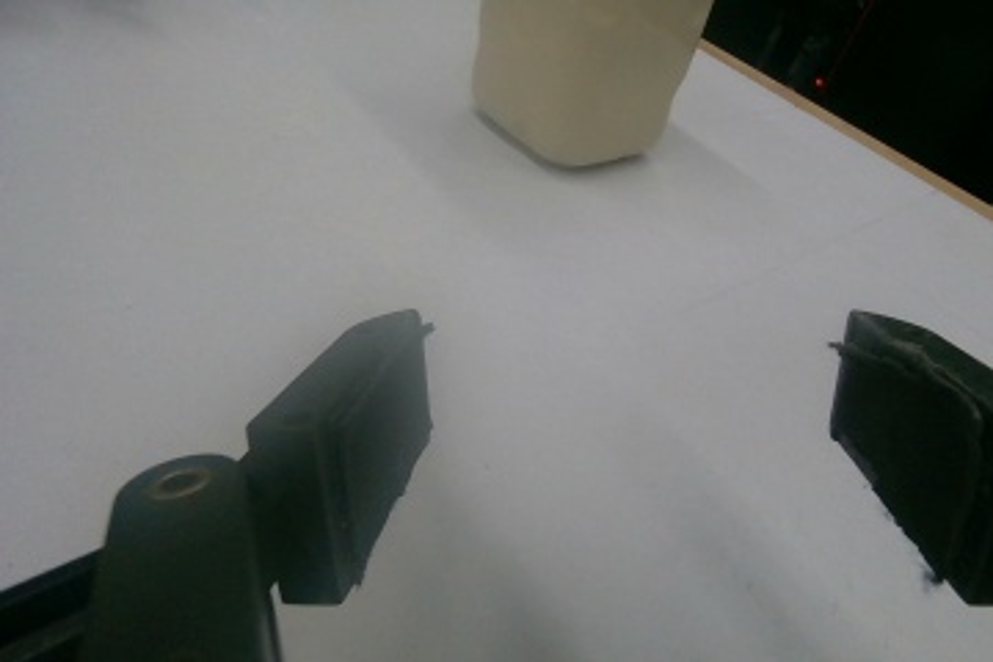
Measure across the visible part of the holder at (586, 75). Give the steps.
Actual size ~ 9.8 cm
Edges: (473, 84), (679, 84)
Size in pixels = 679 - 473 = 206 px
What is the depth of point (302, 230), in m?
0.204
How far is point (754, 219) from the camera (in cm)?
29.8
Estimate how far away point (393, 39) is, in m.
0.344
